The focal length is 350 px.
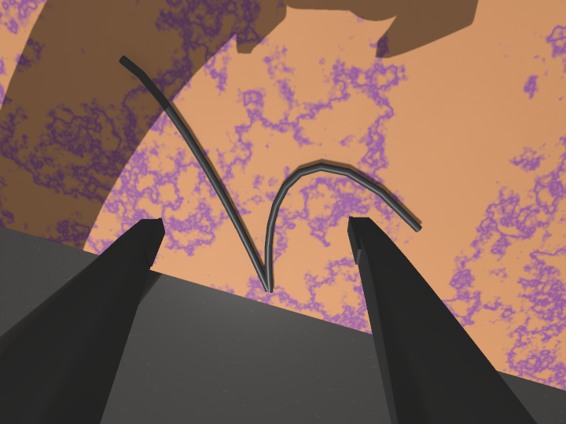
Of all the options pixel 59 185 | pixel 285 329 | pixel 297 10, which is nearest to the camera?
pixel 297 10

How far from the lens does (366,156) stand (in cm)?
25.9

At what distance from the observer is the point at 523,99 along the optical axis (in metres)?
0.242

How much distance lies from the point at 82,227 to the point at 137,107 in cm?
11.0

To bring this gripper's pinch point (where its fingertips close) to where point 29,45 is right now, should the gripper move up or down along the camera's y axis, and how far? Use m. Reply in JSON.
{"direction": "up", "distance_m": 0.121}

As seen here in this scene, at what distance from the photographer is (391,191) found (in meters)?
0.266

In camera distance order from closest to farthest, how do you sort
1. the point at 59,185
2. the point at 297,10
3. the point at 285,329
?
the point at 297,10, the point at 59,185, the point at 285,329

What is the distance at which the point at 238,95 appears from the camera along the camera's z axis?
24.9 centimetres

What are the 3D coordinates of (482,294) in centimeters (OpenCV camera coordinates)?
(16.3, 6.7, 29.0)

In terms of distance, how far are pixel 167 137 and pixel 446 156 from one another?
204 mm

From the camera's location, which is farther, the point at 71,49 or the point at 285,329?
the point at 285,329

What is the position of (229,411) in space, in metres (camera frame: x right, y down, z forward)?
(-0.197, 0.728, 1.293)

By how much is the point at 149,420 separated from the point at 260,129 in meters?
1.442

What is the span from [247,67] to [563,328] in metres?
0.331

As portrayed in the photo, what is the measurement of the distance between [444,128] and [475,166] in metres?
0.038

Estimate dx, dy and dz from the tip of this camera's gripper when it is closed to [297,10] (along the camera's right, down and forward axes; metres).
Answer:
(0.021, -0.137, 0.080)

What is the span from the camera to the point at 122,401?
1.300 meters

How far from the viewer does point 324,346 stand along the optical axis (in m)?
1.185

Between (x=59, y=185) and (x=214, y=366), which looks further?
(x=214, y=366)

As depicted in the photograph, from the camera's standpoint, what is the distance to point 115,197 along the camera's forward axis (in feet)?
0.909

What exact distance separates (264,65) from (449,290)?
227mm

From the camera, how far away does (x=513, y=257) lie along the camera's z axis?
27.9 centimetres

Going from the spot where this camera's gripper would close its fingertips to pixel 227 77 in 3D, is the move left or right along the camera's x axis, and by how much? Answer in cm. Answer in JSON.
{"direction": "left", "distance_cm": 2.7}

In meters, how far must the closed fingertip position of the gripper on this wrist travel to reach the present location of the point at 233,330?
1.111

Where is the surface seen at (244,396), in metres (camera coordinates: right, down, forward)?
(-0.137, 0.664, 1.268)

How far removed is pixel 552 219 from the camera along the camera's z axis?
0.268 m
